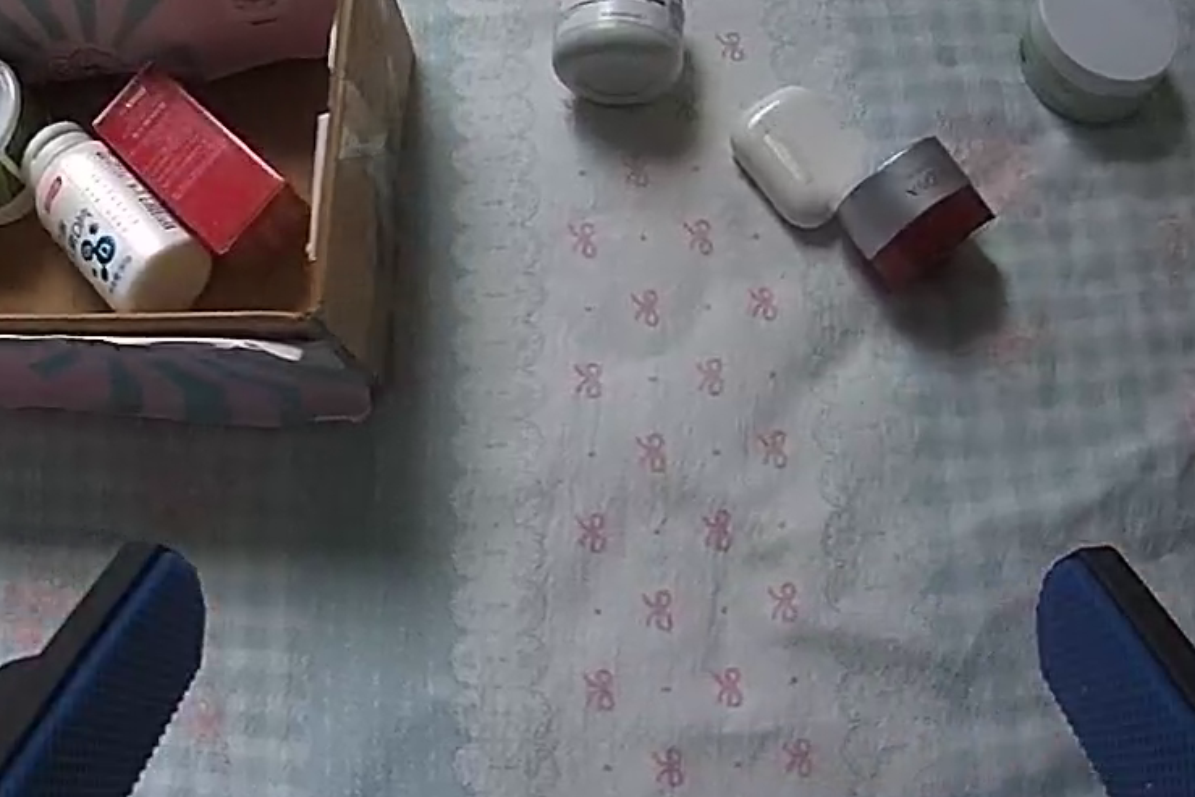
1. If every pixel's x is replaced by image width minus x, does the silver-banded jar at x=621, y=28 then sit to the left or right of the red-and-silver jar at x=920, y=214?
right
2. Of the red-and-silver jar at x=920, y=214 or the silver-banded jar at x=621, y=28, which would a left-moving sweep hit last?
the silver-banded jar
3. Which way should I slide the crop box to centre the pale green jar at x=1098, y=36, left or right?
right
